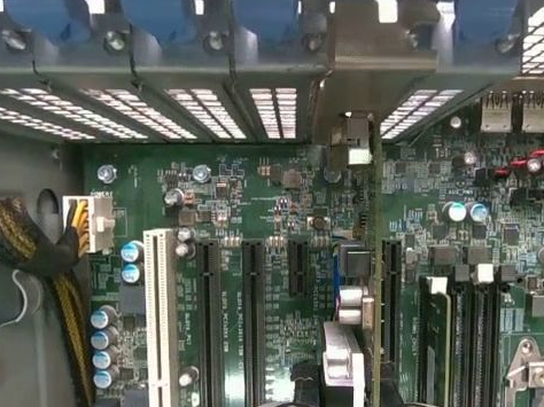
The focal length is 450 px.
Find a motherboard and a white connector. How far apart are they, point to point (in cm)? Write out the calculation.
Motherboard: pixel (527, 298), depth: about 21.2 cm
White connector: pixel (160, 272), depth: about 19.1 cm
Difference in the image plane: about 16.7 cm
Depth difference = 21.2 - 19.1 = 2.1 cm
Distance = sqrt(difference in the image plane^2 + depth difference^2) = sqrt(16.7^2 + 2.1^2) = 16.8 cm
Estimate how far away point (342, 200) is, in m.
0.206
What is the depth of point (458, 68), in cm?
9.7
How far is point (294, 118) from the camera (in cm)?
14.8
